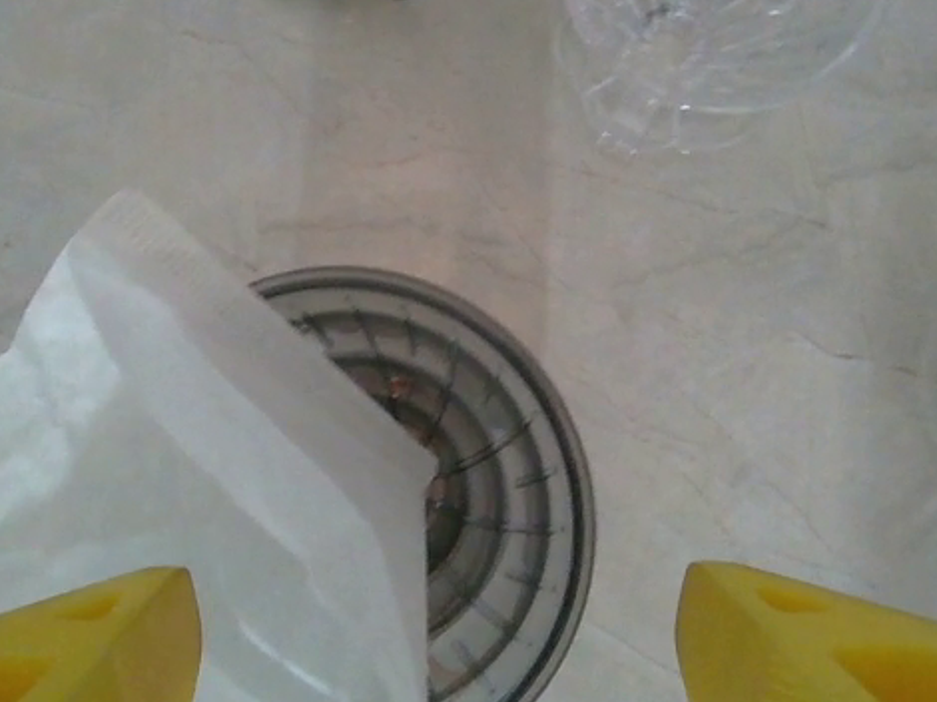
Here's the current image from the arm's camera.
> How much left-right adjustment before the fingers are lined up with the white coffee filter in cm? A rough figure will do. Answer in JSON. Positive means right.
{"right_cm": -4}
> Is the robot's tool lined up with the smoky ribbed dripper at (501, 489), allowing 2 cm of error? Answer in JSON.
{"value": false}
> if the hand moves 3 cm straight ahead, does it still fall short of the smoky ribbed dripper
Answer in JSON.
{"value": true}
